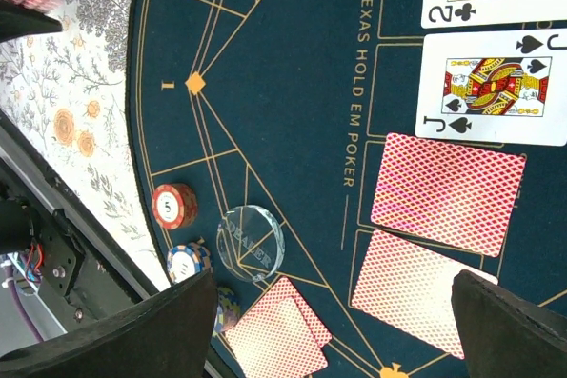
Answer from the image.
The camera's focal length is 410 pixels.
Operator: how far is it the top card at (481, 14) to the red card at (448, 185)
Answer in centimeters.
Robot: 10.1 cm
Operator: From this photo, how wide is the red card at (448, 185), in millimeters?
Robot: 87 mm
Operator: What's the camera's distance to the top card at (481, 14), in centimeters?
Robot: 24.0 cm
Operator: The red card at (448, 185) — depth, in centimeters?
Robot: 26.3 cm
